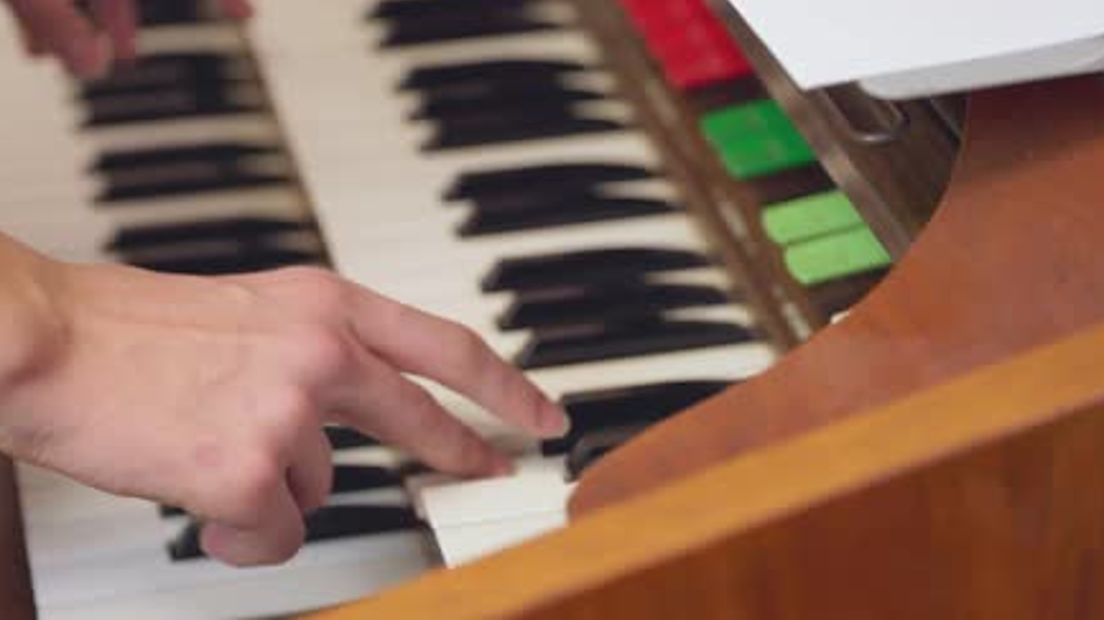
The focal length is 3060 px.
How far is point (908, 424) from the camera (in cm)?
67.8
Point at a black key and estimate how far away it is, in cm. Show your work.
Pixel: (314, 526)
Edges: (167, 544), (414, 514)
Size in pixels = √((414 - 167)² + (544 - 514)²) = 249 px
Actual size ≈ 7.1 cm
Distance from the camera = focal length × actual size / size in pixels = 3060 × 7.1 / 249 = 87.3 cm
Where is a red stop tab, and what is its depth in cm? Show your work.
Pixel: (707, 67)
Edges: (664, 75), (748, 62)
Size in pixels = √((748 - 664)² + (75 - 62)²) = 85 px
Actual size ≈ 2.8 cm
Distance from the camera = focal length × actual size / size in pixels = 3060 × 2.8 / 85 = 100.8 cm
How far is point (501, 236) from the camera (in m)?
0.96
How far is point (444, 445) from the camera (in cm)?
81.8
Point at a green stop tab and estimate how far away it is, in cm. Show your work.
Pixel: (755, 139)
Edges: (699, 123), (812, 154)
Size in pixels = √((812 - 699)² + (154 - 123)²) = 117 px
Actual size ≈ 3.7 cm
Distance from the camera = focal length × actual size / size in pixels = 3060 × 3.7 / 117 = 96.8 cm
